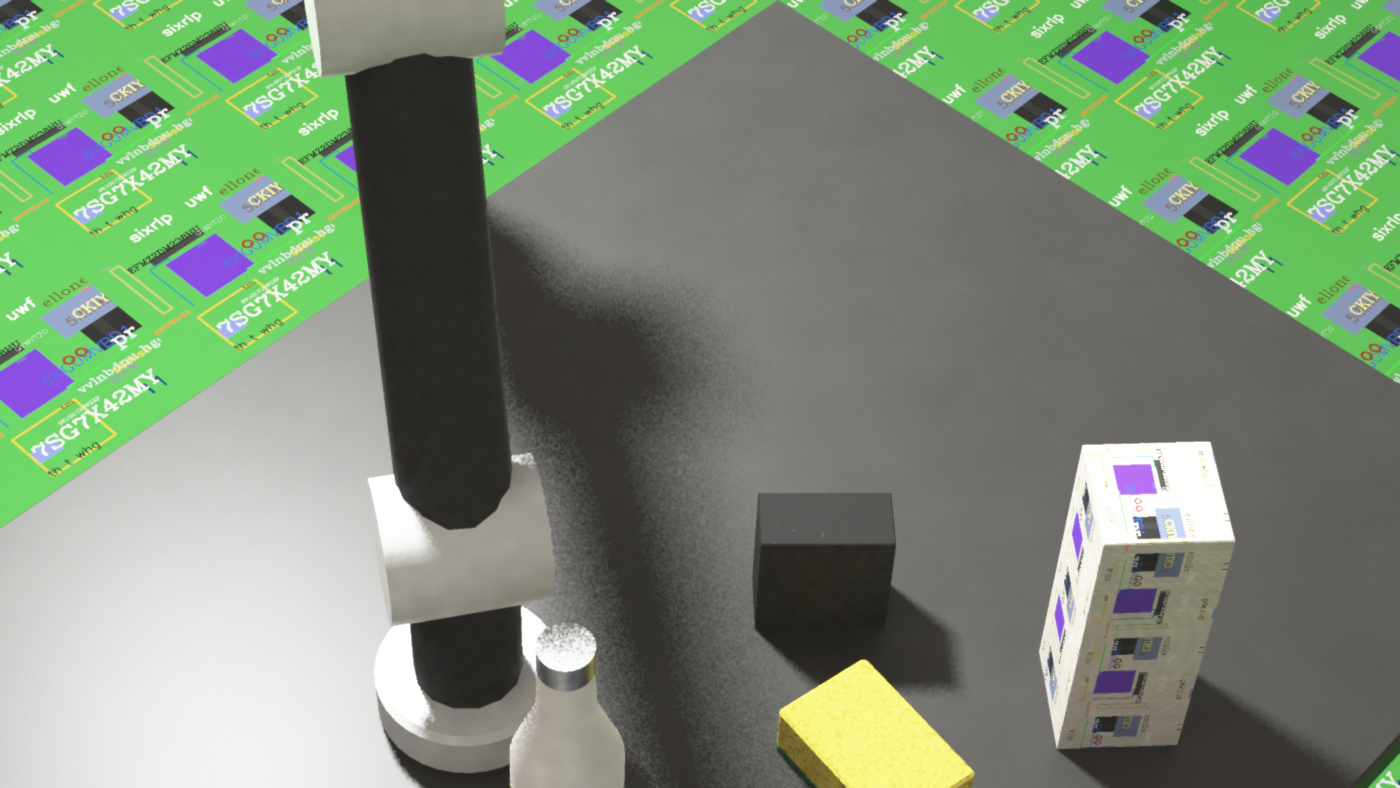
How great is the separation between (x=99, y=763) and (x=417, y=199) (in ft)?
1.405

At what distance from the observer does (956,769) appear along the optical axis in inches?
58.86

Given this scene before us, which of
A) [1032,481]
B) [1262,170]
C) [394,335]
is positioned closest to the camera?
[394,335]

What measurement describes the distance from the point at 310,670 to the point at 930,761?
1.223ft

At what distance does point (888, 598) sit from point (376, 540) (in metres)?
0.322

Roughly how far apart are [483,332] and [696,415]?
37.1 cm

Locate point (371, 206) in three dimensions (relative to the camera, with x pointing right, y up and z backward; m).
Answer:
(-0.165, 0.094, -1.329)

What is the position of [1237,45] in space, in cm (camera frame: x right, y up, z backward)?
(69.3, 44.9, -341.3)

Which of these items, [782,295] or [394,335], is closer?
[394,335]

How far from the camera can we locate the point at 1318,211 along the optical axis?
3.211 m

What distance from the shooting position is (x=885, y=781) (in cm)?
148.8

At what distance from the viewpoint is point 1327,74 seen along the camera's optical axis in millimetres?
3380

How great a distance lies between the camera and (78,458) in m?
2.892

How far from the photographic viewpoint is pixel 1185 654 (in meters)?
1.489

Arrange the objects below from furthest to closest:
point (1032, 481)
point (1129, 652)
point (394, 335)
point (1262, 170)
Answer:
point (1262, 170) → point (1032, 481) → point (1129, 652) → point (394, 335)

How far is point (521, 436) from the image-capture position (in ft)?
5.586

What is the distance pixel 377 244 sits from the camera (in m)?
1.338

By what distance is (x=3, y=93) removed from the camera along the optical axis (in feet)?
10.768

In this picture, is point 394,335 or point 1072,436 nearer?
point 394,335

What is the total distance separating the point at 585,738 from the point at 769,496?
273mm

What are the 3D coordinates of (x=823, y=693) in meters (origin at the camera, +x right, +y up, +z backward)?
(0.071, -0.173, -1.527)

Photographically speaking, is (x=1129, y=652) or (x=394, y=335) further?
(x=1129, y=652)

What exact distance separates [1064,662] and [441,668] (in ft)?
1.170
